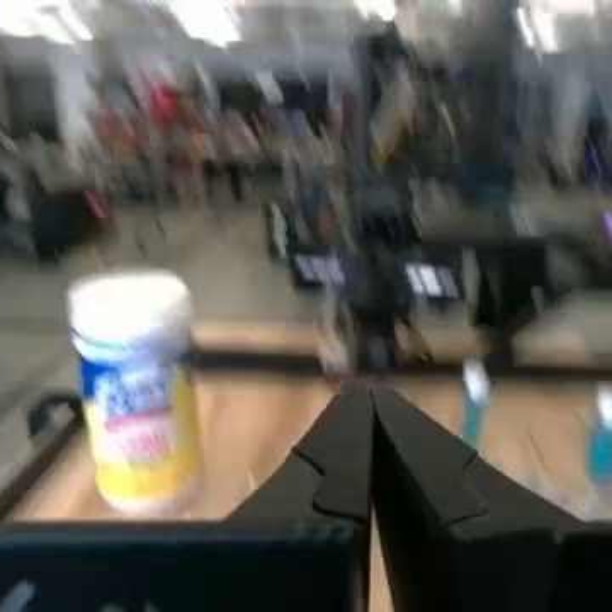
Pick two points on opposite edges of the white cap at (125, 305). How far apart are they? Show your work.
Real span ≈ 10.0 cm
Edges: (68, 314), (189, 296)
Apparent span = √((189 - 68)² + (314 - 296)²) = 122 px
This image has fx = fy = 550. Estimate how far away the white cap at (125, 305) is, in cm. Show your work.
Depth = focal length × real span / apparent span = 550 × 10.0 / 122 = 45.1 cm
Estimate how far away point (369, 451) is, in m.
0.077
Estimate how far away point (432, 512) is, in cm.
6.4
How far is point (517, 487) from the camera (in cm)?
6.5
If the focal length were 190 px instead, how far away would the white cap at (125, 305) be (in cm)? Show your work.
Depth = focal length × real span / apparent span = 190 × 10.0 / 122 = 15.6 cm
